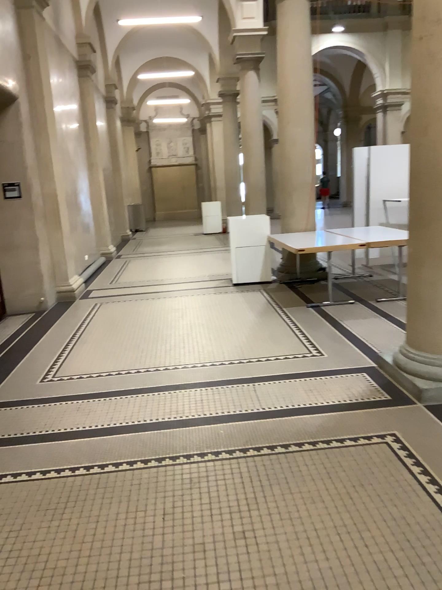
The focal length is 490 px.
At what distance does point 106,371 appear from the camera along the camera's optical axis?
4180mm

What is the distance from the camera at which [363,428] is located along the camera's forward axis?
9.68ft

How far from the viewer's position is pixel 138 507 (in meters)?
2.38

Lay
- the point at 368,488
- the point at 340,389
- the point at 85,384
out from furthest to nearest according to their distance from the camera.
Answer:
the point at 85,384 > the point at 340,389 > the point at 368,488

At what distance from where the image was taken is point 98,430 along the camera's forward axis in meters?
3.14

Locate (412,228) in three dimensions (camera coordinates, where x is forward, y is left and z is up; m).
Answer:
(3.33, -1.30, 0.41)

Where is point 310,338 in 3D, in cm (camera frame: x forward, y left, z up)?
(464, -86, -47)

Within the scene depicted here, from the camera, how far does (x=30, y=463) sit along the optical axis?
2812 mm

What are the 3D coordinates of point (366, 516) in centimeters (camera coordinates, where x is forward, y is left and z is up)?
(219, -65, -102)

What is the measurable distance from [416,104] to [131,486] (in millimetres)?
2861

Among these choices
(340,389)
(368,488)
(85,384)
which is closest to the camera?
(368,488)

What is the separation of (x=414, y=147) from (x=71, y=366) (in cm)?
323

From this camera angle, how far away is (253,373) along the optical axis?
3.94 meters

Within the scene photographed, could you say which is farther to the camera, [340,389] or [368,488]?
[340,389]

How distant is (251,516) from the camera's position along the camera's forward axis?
88.7 inches

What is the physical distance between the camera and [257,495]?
2.40m

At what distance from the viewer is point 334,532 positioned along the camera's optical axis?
2109mm

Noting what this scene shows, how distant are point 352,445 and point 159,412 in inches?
51.1

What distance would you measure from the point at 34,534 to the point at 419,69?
3383 millimetres

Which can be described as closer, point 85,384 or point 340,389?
point 340,389

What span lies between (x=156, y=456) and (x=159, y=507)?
1.44ft

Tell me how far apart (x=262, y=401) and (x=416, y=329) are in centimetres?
119
